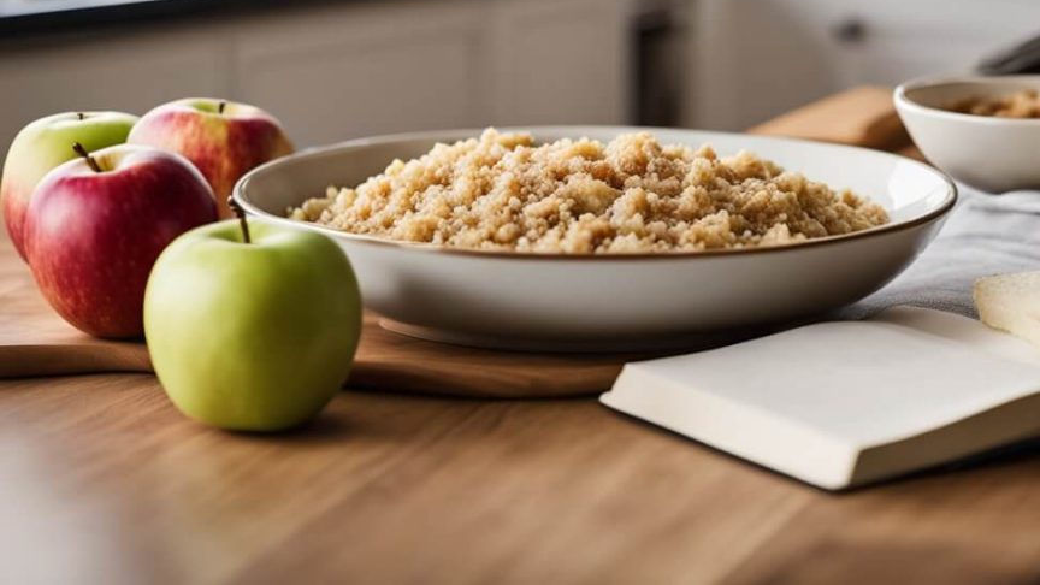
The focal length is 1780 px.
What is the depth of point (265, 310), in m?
0.864
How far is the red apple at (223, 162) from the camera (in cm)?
119.7
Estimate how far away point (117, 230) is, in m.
1.008
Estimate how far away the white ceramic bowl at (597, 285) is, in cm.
95.6
